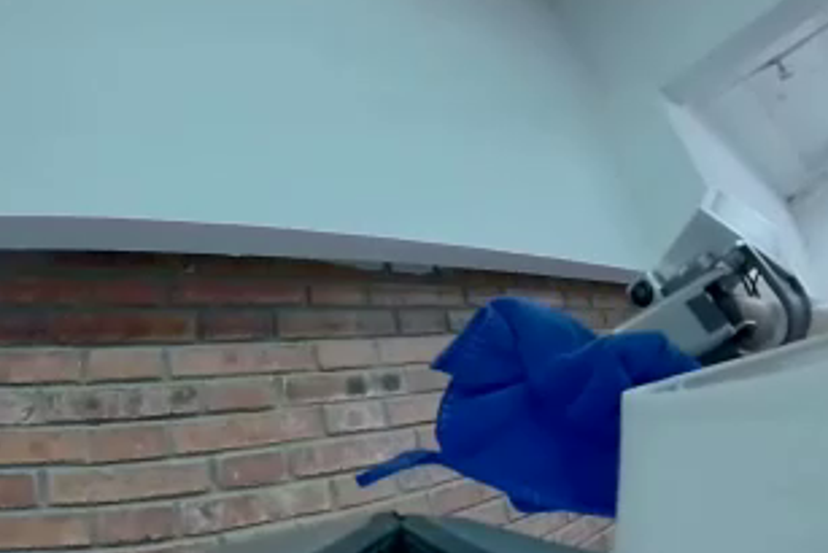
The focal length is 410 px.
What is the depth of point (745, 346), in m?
0.166
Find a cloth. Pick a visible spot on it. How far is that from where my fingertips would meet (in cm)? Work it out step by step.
Where the fingertips would meet: pixel (424, 498), depth ≈ 11.0 cm
Cloth: pixel (535, 403), depth ≈ 17.0 cm
Ahead = object depth - fingertip depth = 17.0 - 11.0 = 6.0 cm
Right of the fingertips ≈ 5.2 cm
Down from the fingertips ≈ -1.3 cm
Total distance = √(ahead² + right² + down²) = √(6.0² + 5.2² + (-1.3)²) = 8.0 cm
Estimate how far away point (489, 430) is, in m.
0.178
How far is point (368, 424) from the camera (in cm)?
72.0
